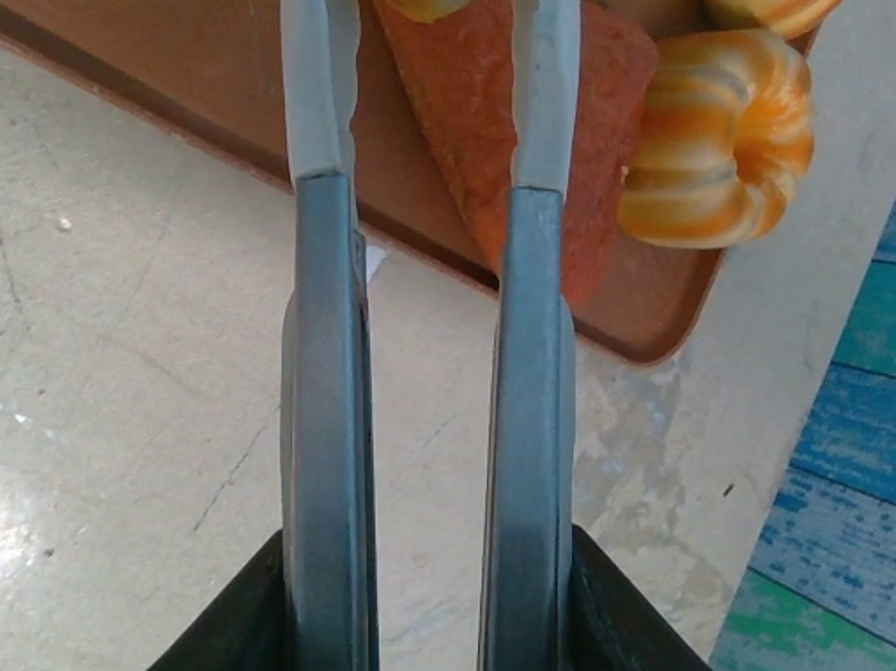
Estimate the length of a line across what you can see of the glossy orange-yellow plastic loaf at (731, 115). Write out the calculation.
True size ≈ 8.3 cm
Endpoints: (699, 246), (752, 31)
Apparent size = √((752 − 699)² + (246 − 31)²) = 221 px
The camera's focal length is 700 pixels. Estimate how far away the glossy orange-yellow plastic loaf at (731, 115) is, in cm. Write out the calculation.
Distance = focal length × true size ÷ apparent size = 700 × 8.3 ÷ 221 = 26.3 cm
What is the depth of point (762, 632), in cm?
47.9
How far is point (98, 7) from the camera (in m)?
0.178
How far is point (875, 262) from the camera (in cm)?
49.7
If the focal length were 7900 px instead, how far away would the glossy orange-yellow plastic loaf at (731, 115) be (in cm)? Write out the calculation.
Distance = focal length × true size ÷ apparent size = 7900 × 8.3 ÷ 221 = 296.7 cm
